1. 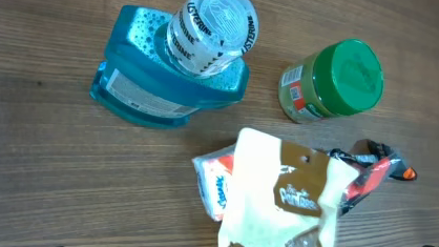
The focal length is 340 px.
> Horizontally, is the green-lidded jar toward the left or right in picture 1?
Right.
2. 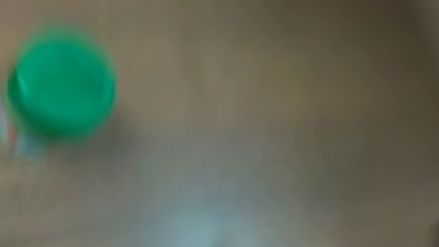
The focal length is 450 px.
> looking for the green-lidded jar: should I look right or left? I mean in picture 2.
Left.
